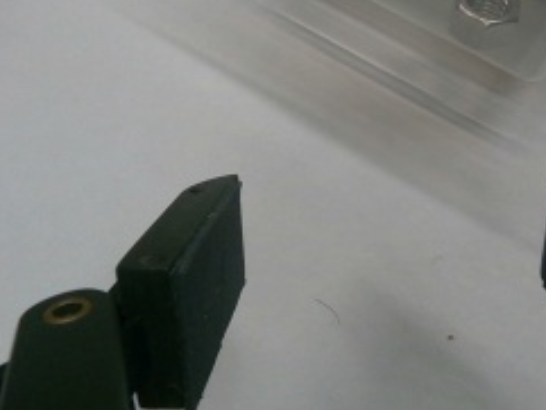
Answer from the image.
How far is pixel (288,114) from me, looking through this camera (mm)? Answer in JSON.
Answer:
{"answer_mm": 177}
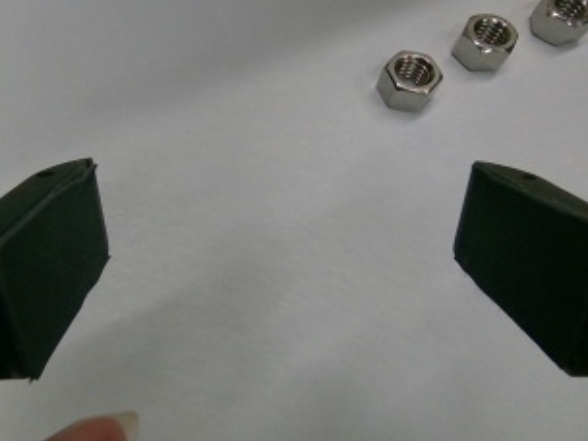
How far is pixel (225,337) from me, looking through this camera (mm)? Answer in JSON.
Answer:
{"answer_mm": 133}
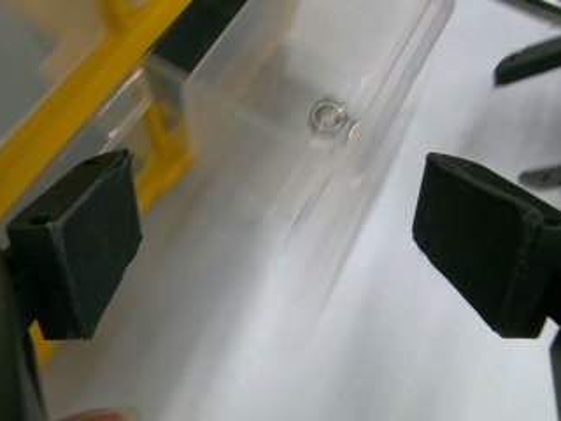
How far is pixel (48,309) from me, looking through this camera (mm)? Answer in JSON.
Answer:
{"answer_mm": 73}
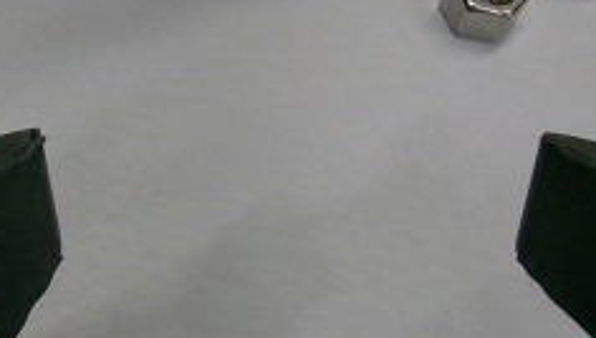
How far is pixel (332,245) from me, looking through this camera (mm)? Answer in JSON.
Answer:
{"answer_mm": 139}
